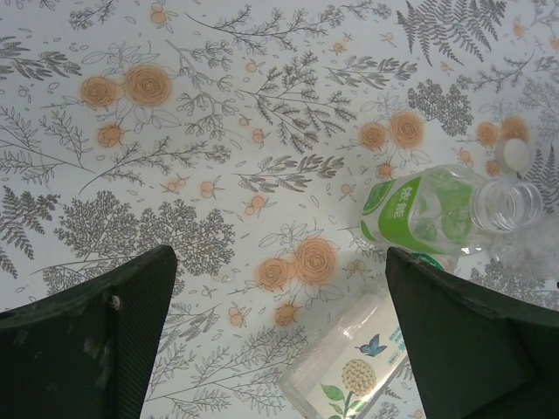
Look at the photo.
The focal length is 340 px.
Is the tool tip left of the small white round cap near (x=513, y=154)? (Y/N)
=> Y
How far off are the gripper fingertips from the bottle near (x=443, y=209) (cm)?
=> 13.3 cm
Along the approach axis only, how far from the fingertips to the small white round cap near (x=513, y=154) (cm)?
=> 21.7 cm
